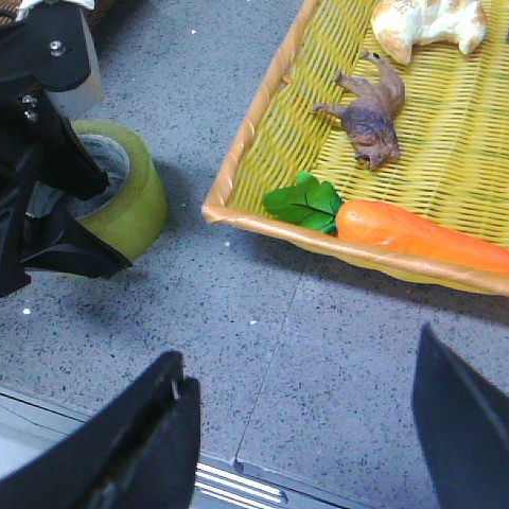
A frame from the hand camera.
Operator: Pushing the tape rightward: does that bring it nearer the image centre?
Robot: yes
Operator: In a horizontally flipped copy of this image, which side of the croissant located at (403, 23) would the tape be on, right or left?
Robot: right
Operator: If the croissant slid sideways at a constant speed, which way, right or left, would get it out of the photo sooner?
Robot: right
Operator: Cropping in from just one edge, from which edge, bottom or top, would the tape survive longer than the croissant?
Robot: top
